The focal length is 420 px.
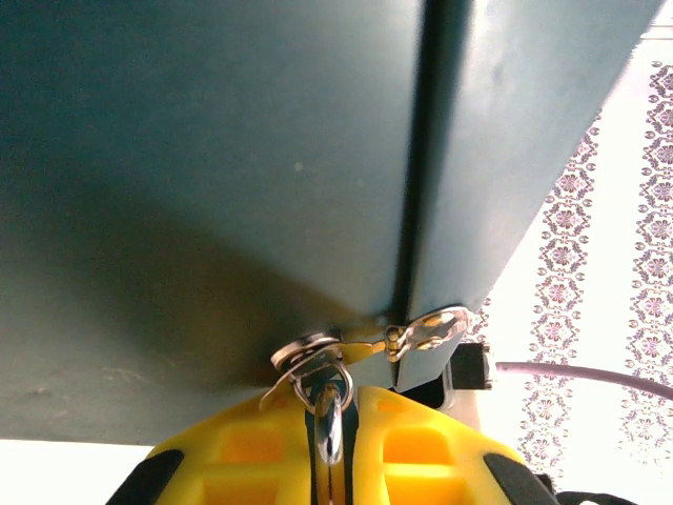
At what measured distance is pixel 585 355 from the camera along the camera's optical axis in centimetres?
62.7

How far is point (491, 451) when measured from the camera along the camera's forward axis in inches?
2.51

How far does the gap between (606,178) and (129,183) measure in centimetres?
77.2

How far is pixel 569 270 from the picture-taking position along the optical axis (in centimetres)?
64.6

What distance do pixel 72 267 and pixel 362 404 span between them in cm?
5.7

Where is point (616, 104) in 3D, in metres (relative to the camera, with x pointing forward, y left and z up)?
(0.662, -0.465, 0.245)

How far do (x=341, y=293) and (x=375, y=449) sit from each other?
26 millimetres

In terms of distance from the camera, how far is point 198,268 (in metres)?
0.060

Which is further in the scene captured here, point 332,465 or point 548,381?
point 548,381

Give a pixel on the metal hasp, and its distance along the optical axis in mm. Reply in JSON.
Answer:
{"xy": [426, 331], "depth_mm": 94}

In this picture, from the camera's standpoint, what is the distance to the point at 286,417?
0.244 ft

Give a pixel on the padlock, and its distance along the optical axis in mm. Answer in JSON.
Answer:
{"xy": [328, 413], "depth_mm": 64}

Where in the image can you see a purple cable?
(589,375)

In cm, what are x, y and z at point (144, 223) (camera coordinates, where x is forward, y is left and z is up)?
(5.1, 2.3, 0.4)

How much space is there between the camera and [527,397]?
63.6 cm

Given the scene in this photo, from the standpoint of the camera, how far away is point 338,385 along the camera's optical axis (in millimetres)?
74

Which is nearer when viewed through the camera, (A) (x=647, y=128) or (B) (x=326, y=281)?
(B) (x=326, y=281)

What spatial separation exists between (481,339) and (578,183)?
0.970 feet

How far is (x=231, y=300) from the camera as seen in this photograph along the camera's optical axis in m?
0.068

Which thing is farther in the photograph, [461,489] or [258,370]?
[258,370]
